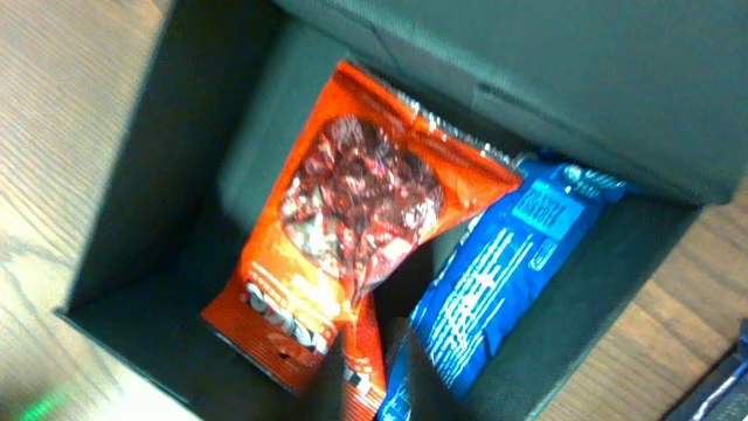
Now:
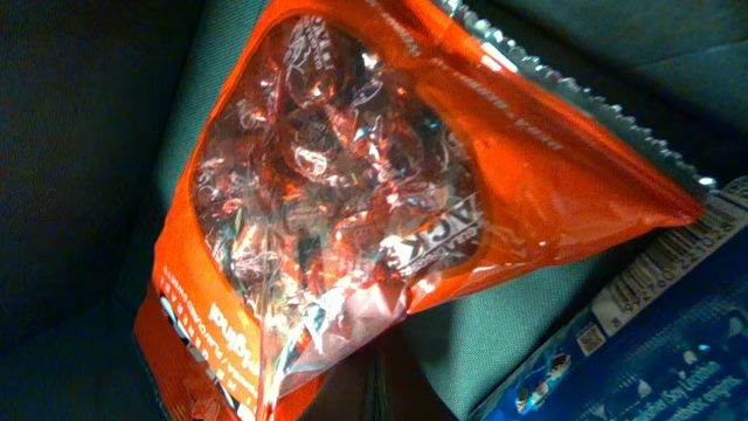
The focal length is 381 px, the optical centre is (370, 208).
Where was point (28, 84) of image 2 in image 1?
[170, 121]
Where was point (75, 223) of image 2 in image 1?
[169, 207]
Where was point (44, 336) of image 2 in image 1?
[139, 284]
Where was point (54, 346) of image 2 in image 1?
[146, 290]
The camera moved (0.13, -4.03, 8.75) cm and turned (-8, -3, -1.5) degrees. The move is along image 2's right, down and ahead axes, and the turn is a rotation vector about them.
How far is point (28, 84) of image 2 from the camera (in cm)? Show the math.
Match in image 1: (170, 121)
Lens distortion: small
Without the rotation = (170, 121) rotated by (8, 3, 1.5) degrees = (190, 61)
Shift in x = 190 - 28 = 162 px
Pixels from centre = 190 - 370 = -180 px
Depth = (focal length * move right - pixels from centre * move ahead) / shift = (381 * 0.13 - (-180) * 8.75) / 162 = (49.53 - (-1575)) / 162 = 1624.53 / 162 = 10.0 cm
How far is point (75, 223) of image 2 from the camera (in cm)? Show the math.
Match in image 1: (169, 207)
Lens distortion: small
Without the rotation = (169, 207) rotated by (8, 3, 1.5) degrees = (193, 149)
Shift in x = 193 - 75 = 118 px
Pixels from centre = 193 - 370 = -177 px
Depth = (focal length * move right - pixels from centre * move ahead) / shift = (381 * 0.13 - (-177) * 8.75) / 118 = (49.53 - (-1548.75)) / 118 = 1598.28 / 118 = 13.5 cm
